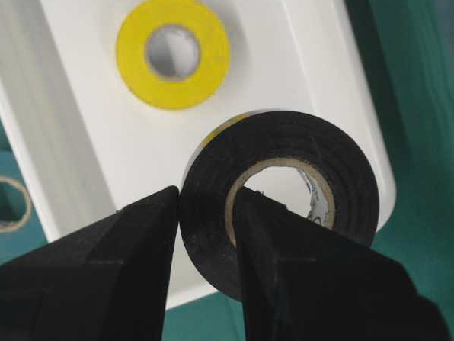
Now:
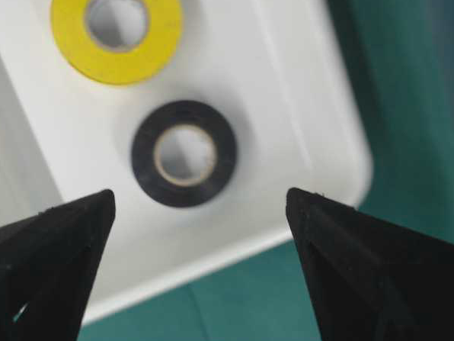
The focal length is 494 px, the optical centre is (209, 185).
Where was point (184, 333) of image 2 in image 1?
[217, 334]
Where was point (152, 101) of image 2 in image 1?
[199, 124]
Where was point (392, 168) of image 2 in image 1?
[415, 192]
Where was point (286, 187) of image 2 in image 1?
hidden
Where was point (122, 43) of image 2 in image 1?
[175, 74]
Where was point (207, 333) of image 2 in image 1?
[238, 335]
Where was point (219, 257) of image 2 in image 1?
hidden
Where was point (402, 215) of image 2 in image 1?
[422, 236]
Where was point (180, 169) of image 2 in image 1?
hidden
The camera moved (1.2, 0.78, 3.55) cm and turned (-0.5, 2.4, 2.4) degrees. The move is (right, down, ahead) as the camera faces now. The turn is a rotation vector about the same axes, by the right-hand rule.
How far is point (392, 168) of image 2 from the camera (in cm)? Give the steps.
In image 1: (415, 192)
Lens distortion: small
With the camera's turn undone = (415, 192) rotated by (0.5, -2.4, -2.4) degrees = (391, 180)
Parallax in y = 180 − 168 = 12 px
Pixels from centre = 180 − 185 = -5 px
Depth = (focal length × move down − pixels from centre × move ahead) ÷ parallax = (494 × 0.78 − (-5) × 3.55) ÷ 12 = (385.32 − (-17.75)) ÷ 12 = 403.07 ÷ 12 = 33.6 cm
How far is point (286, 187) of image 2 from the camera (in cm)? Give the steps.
In image 1: hidden, so can't triangulate
Depth by eye ≈ 32.9 cm
